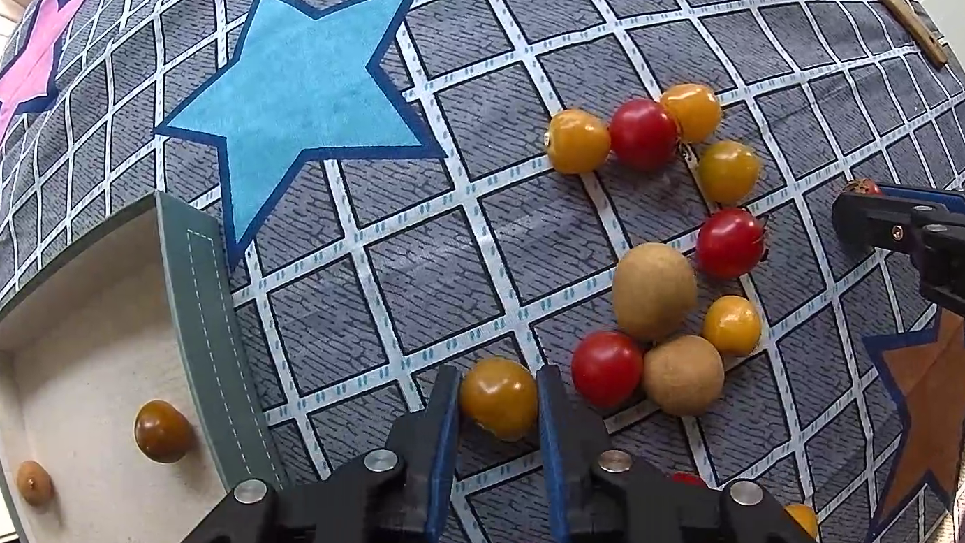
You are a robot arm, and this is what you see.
1. Looking at the round amber-yellow tomato near (578, 142), how wide is it?
(A) 1.3 inches (B) 0.8 inches
B
2. Between the round amber-yellow tomato near (578, 142) and the dark brown fruit near (163, 432), what's the distance?
(A) 11.6 inches (B) 3.6 inches (C) 6.5 inches
C
3. What's the depth of the dark brown fruit near (163, 432) in this frame?
(A) 18.7 inches (B) 40.1 inches (C) 4.1 inches (D) 8.8 inches
C
